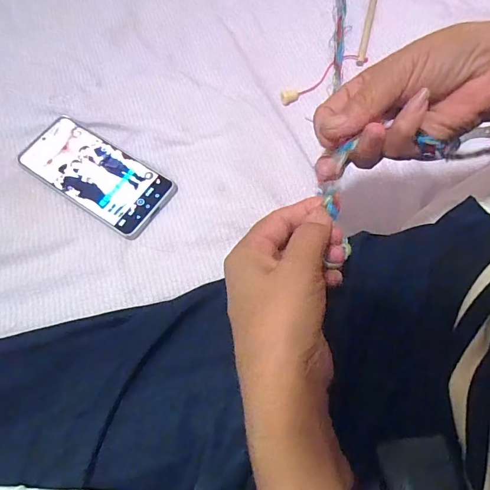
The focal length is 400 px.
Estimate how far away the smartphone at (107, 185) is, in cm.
42.3
